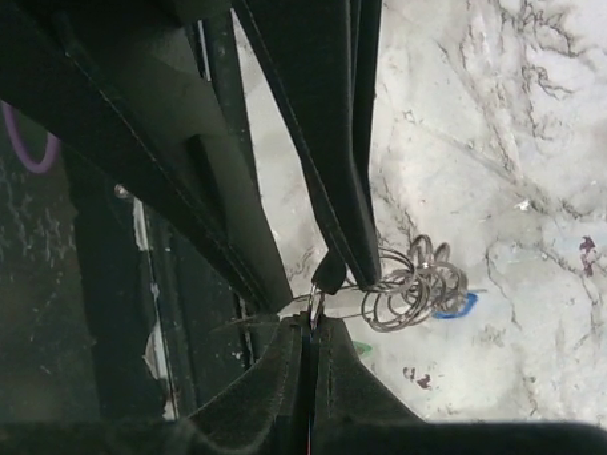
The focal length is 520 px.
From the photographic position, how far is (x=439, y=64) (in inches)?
13.83

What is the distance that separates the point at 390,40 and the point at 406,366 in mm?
222

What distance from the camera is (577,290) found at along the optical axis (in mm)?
313

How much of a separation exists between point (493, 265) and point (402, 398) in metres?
0.107

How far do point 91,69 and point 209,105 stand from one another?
45 mm

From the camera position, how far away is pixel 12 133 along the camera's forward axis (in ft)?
1.412

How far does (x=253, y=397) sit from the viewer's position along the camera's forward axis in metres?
0.087

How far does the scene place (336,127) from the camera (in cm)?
9.7

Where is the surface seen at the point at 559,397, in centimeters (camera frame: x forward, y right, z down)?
(31.0, 16.1, 10.7)

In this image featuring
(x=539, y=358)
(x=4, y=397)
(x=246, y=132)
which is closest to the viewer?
(x=539, y=358)

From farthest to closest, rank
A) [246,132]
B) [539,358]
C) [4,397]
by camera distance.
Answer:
1. [4,397]
2. [246,132]
3. [539,358]

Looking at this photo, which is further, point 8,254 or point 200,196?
point 8,254

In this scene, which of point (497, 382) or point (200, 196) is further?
point (497, 382)

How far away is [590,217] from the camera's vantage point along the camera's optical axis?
0.315m

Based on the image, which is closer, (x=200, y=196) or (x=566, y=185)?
(x=200, y=196)

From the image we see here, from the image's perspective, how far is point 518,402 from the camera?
12.49 inches

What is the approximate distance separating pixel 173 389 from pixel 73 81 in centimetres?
33.6

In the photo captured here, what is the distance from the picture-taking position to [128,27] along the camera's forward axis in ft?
0.331

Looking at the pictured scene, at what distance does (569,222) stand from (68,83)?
1.015 feet

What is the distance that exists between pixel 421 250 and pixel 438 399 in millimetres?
99

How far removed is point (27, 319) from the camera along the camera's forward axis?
1.401 feet

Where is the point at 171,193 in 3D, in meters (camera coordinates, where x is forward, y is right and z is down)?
(0.106, -0.026, -0.007)

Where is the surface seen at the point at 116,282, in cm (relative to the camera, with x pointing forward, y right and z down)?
(40.6, -14.2, 4.3)
